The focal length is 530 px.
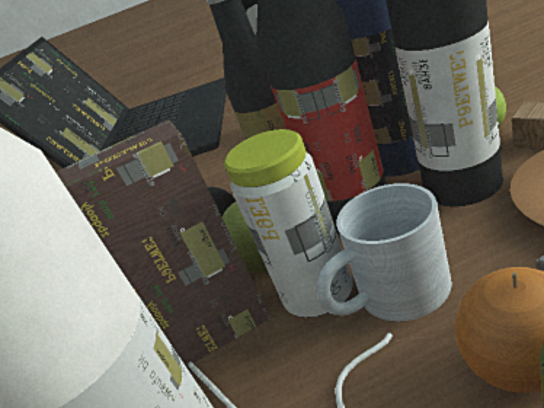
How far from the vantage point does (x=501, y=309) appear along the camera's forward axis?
282 mm

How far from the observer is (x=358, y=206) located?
1.361 ft

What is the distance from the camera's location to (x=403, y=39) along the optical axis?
42.8 cm

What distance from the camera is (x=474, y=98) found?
43.3cm

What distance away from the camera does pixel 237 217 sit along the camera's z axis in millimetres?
470

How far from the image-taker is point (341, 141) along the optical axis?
45.9cm

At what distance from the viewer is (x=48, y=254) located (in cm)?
19.9
